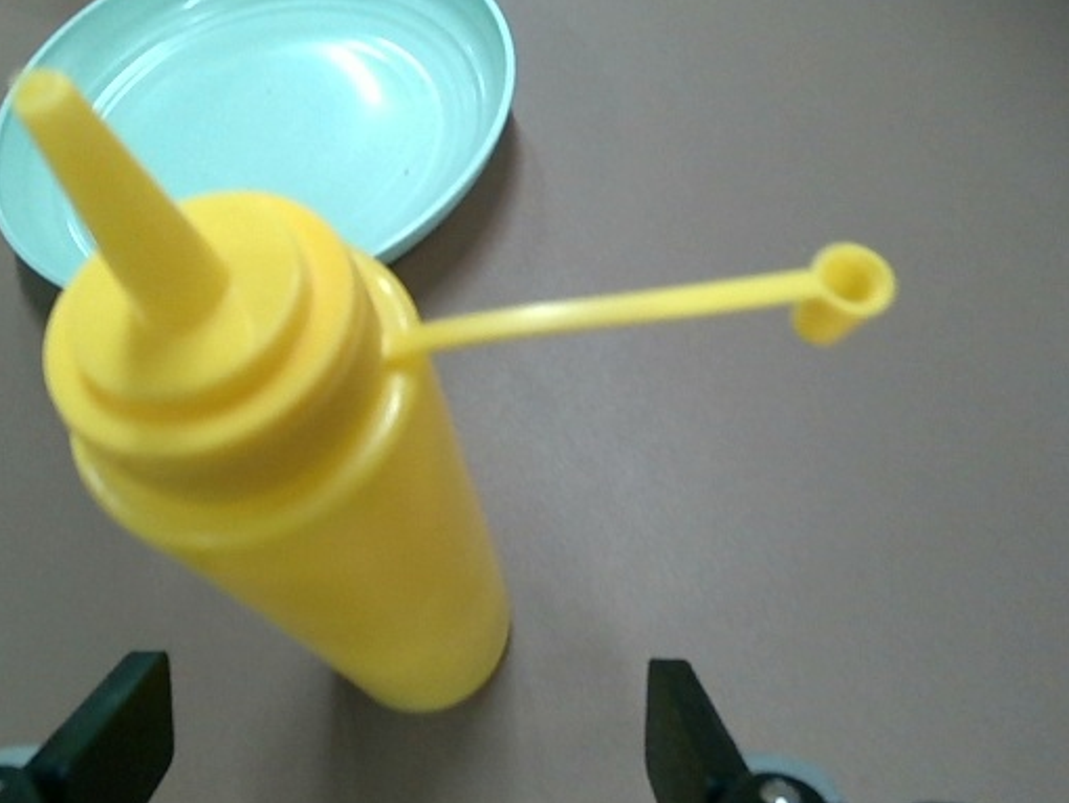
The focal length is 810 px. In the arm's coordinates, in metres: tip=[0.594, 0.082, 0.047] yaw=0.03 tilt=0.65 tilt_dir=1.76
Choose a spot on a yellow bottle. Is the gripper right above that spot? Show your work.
Yellow bottle: pixel (248, 430)
Spot straight below the gripper: (417, 676)
Error right in the image ~ -0.001 m
Error up in the image ~ 0.008 m
Image right, in the arm's axes = (cos(yaw), sin(yaw)) = (cos(0.03), sin(0.03)) = (1.000, 0.030)
Image up, in the arm's axes = (-sin(yaw), cos(yaw)) = (-0.030, 1.000)
Move = error right * image right + error up * image up = -0.001 * (1.000, 0.030) + 0.008 * (-0.030, 1.000) = (-0.001, 0.008) m
Goal = tip + move = (0.594, 0.082) + (-0.001, 0.008) = (0.593, 0.090) m
Length of the move = sqrt((-0.001)**2 + 0.008**2) = 0.008 m
Lined up (within 0.02 m)? 0.008 < 0.02, so yes
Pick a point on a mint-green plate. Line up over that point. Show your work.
Mint-green plate: pixel (323, 68)
Spot straight below the gripper: (417, 676)
Error right in the image ~ -0.053 m
Error up in the image ~ 0.250 m
Image right, in the arm's axes = (cos(yaw), sin(yaw)) = (cos(0.03), sin(0.03)) = (1.000, 0.030)
Image up, in the arm's axes = (-sin(yaw), cos(yaw)) = (-0.030, 1.000)
Move = error right * image right + error up * image up = -0.053 * (1.000, 0.030) + 0.250 * (-0.030, 1.000) = (-0.060, 0.248) m
Goal = tip + move = (0.594, 0.082) + (-0.060, 0.248) = (0.534, 0.330) m
Length of the move = sqrt((-0.060)**2 + 0.248**2) = 0.255 m
Lined up before moving (within 0.02 m)? 0.255 >= 0.02, so no
